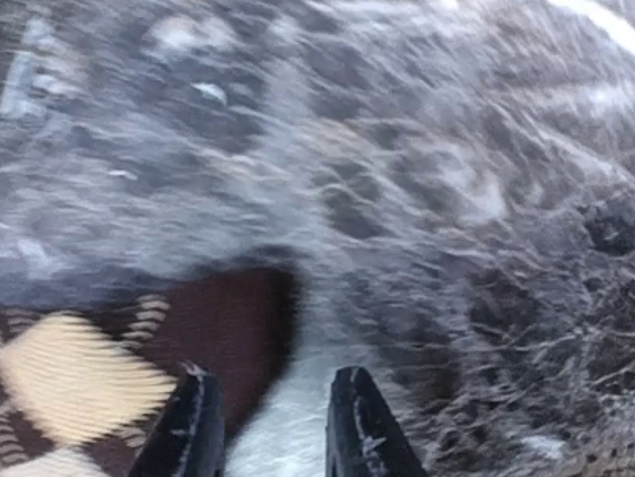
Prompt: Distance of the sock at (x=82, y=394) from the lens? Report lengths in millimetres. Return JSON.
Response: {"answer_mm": 122}

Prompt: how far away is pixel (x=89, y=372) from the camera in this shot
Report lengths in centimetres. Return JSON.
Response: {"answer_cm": 12.2}

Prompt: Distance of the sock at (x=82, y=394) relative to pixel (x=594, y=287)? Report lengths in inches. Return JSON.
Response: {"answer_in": 4.7}

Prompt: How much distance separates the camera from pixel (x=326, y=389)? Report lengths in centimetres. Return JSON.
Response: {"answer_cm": 11.7}

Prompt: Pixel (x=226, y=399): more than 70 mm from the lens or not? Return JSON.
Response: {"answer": true}

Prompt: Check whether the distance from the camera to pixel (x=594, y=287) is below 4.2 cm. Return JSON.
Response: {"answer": false}

